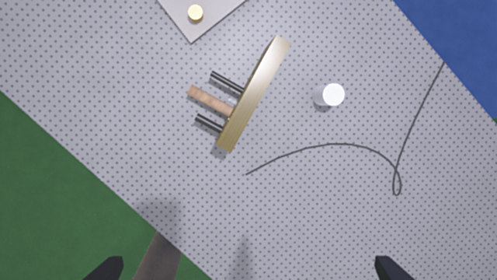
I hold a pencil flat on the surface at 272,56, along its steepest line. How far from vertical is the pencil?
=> 90 deg
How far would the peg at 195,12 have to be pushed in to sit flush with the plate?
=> 0.9 inches
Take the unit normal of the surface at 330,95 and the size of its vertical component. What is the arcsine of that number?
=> 90 deg
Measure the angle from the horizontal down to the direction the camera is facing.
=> 82 deg
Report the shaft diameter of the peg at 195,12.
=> 0.7 inches
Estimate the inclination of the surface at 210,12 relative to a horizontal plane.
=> 0 deg
